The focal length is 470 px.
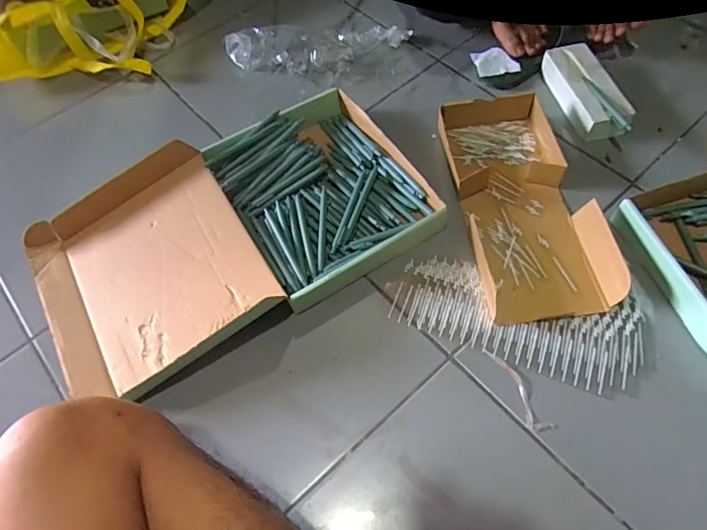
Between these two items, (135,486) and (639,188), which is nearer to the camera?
(135,486)

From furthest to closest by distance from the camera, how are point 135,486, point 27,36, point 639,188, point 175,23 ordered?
point 175,23 > point 27,36 > point 639,188 > point 135,486

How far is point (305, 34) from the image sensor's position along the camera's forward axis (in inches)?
35.20

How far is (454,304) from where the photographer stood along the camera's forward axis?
630 mm

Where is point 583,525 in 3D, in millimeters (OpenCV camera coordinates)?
(244, 276, 495)

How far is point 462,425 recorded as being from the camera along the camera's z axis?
55.8 cm

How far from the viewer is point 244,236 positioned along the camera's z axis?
0.648 meters

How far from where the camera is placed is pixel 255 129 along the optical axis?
0.730 meters

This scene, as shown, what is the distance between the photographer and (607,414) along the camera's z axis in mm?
559

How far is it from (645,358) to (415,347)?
283mm

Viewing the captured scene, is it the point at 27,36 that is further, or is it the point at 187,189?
the point at 27,36

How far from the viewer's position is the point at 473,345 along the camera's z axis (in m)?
0.602

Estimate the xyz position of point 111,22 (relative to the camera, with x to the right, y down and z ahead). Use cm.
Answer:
(-48.8, -48.9, 94.1)

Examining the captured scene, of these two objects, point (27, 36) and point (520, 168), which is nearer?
point (520, 168)

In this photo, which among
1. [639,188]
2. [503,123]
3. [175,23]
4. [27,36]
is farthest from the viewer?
[175,23]

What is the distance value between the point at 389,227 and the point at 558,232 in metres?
0.242

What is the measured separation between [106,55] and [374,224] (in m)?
0.604

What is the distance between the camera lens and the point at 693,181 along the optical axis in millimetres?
660

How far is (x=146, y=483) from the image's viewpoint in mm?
381

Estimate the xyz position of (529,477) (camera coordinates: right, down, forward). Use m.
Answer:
(0.197, 0.238, 0.524)

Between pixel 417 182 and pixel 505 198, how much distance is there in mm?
137

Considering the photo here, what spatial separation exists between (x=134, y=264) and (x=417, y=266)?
1.314ft

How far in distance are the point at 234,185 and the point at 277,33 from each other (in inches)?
14.21
